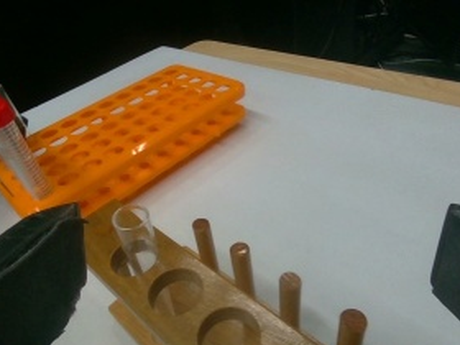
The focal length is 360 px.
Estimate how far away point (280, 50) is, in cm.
156.1
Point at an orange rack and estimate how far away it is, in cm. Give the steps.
Location: (104, 151)
Endpoints: (10, 201), (242, 85)
Size in the image = √((242 − 10)² + (201 − 85)²) = 259 px
Real size ≈ 23.7 cm
Depth = focal length × real size / size in the image = 360 × 23.7 / 259 = 32.9 cm
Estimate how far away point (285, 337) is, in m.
0.12
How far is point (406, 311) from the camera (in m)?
0.21
